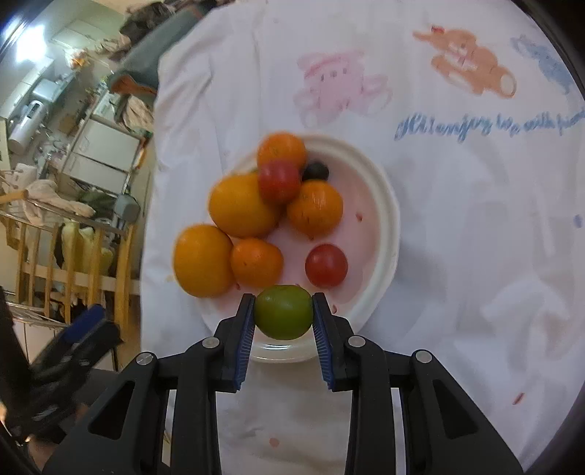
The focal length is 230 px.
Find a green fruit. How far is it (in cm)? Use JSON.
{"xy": [283, 309], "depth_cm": 10.7}
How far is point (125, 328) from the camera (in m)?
1.080
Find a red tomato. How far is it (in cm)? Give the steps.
Pixel: (325, 264)
Endpoints: (326, 243), (326, 287)
Size in pixels = 287 - 243 = 44 px
True size ≈ 3.1 cm
Depth = focal length * true size / size in pixels = 230 * 3.1 / 44 = 16.2 cm
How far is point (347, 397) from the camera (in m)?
0.133
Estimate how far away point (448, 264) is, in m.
0.118
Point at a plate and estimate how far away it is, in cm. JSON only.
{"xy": [368, 230], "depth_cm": 15.7}
